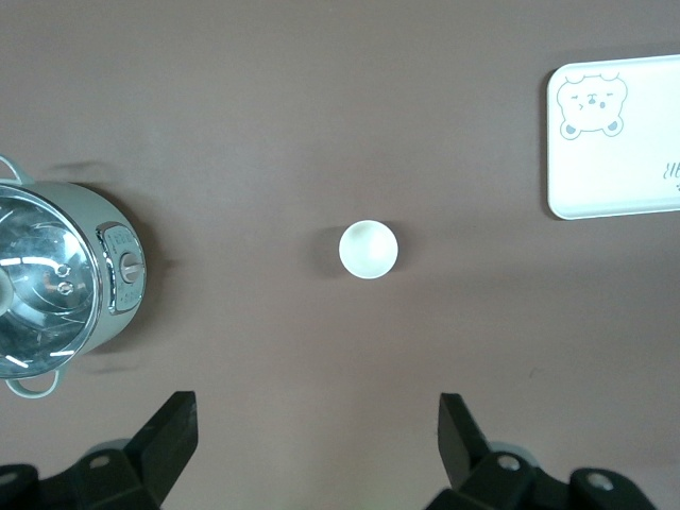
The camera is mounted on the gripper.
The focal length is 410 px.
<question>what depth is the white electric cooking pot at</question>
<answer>55.2 centimetres.</answer>
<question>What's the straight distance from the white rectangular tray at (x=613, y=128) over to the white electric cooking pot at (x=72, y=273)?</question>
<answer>79.4 centimetres.</answer>
